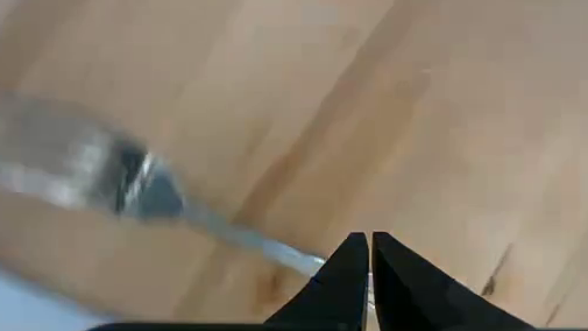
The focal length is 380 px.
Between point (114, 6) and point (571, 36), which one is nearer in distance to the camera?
point (114, 6)

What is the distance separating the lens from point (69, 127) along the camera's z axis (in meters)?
0.153

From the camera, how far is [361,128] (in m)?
0.175

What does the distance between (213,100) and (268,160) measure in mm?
33

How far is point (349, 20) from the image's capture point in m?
0.173

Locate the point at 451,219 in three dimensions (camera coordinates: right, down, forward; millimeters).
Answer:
(82, 28, 190)

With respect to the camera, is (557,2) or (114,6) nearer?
(114,6)

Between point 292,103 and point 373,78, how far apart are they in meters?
0.042

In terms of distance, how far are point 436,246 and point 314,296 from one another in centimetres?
14.5

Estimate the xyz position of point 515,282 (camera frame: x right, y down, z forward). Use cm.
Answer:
(12.9, 6.8, 20.7)

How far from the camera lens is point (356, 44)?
0.174 metres

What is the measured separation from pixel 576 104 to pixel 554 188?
0.163 ft

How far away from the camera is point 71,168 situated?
152mm

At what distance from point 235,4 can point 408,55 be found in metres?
0.082

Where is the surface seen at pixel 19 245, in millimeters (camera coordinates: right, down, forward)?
(-102, 30, 145)

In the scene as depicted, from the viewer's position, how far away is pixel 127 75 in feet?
0.510

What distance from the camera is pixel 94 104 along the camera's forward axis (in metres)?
0.154

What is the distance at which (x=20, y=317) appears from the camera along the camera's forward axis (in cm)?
14.7

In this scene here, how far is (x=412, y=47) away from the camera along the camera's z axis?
0.180 metres

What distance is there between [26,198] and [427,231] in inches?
6.89
